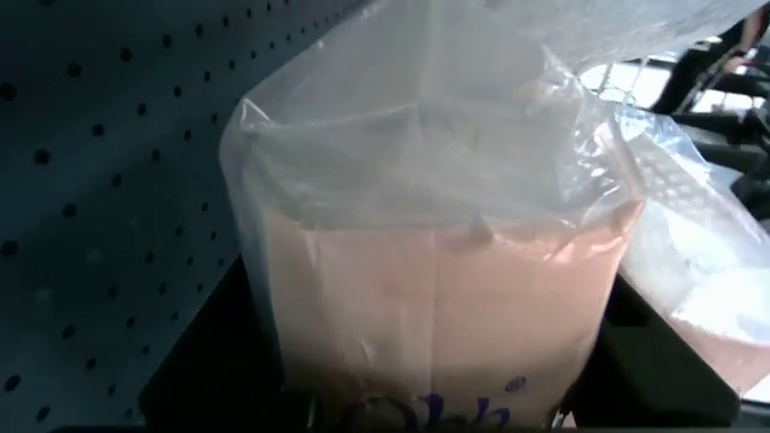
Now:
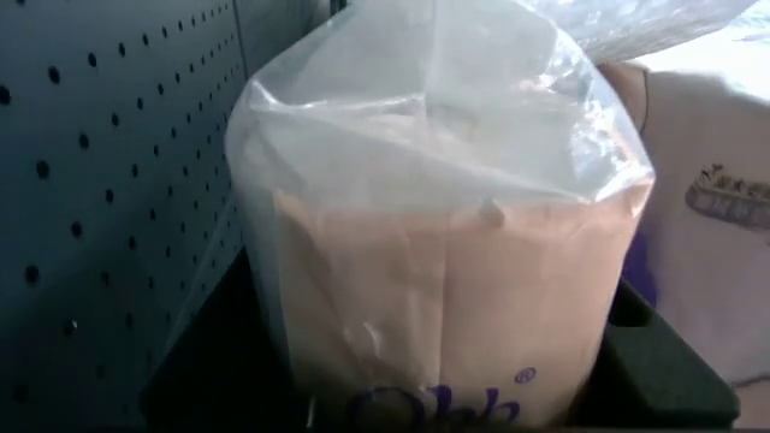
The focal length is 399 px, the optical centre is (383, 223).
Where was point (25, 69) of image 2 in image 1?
[227, 104]
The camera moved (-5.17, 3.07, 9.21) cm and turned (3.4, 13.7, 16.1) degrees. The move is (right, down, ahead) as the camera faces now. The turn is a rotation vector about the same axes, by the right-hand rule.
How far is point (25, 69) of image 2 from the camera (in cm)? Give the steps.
Same point in image 1: (227, 104)
Lens distortion: small
Without the rotation = (227, 104) rotated by (-3.4, -13.7, -16.1) degrees = (78, 182)
Shift in y = 182 - 69 = 113 px
Pixels from centre = 182 - 223 = -41 px
Depth = (focal length * move down - pixels from centre * move ahead) / shift = (399 * 3.07 - (-41) * 9.21) / 113 = (1224.93 - (-377.61)) / 113 = 1602.54 / 113 = 14.2 cm
